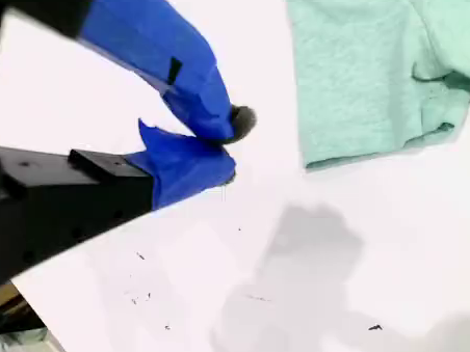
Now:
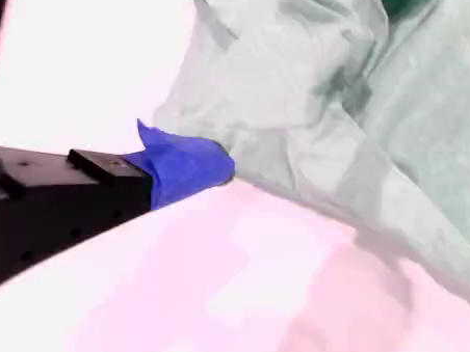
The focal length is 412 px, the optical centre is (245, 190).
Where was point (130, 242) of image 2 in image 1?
[233, 33]
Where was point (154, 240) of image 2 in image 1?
[267, 33]
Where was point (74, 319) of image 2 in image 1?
[147, 115]
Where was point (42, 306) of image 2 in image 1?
[108, 97]
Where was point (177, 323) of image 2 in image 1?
[280, 134]
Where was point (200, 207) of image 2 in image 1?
out of view
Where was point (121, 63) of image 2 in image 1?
out of view
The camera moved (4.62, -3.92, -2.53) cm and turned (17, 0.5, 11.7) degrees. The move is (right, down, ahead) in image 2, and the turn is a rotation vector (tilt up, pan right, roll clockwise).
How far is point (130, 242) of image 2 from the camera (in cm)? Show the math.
In image 1: (233, 33)
Lens distortion: small
Corrected for the turn = (233, 33) rotated by (-17, -0.5, -11.7) degrees = (213, 167)
Disparity in x = 213 - 130 = 83 px
Pixels from centre = 213 - 245 = -32 px
Depth = (focal length * move right - pixels from centre * move ahead) / disparity = (412 * 4.62 - (-32) * (-2.53)) / 83 = (1903.44 - 80.96) / 83 = 1822.48 / 83 = 22.0 cm
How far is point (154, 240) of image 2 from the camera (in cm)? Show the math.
In image 1: (267, 33)
Lens distortion: small
Corrected for the turn = (267, 33) rotated by (-17, -0.5, -11.7) degrees = (244, 161)
Disparity in x = 244 - 154 = 90 px
Pixels from centre = 244 - 245 = -1 px
Depth = (focal length * move right - pixels from centre * move ahead) / disparity = (412 * 4.62 - (-1) * (-2.53)) / 90 = (1903.44 - 2.53) / 90 = 1900.91 / 90 = 21.1 cm
